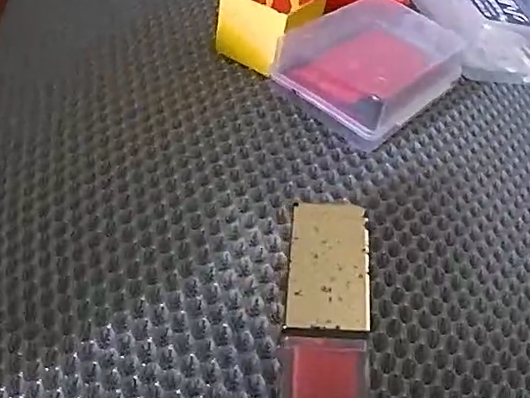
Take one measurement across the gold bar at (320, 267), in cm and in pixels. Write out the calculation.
Real span: about 2.1 cm
Endpoints: (288, 266), (369, 269)
Span in the image = sqrt((369 - 288)^2 + (269 - 266)^2) = 81 px
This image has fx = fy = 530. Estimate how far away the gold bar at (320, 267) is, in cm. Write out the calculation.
Depth = focal length * real span / span in the image = 530 * 2.1 / 81 = 13.7 cm
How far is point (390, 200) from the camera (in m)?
0.185
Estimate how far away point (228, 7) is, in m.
0.187
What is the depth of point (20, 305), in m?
0.143
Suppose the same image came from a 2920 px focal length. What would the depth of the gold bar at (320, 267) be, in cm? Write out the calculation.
Depth = focal length * real span / span in the image = 2920 * 2.1 / 81 = 75.7 cm
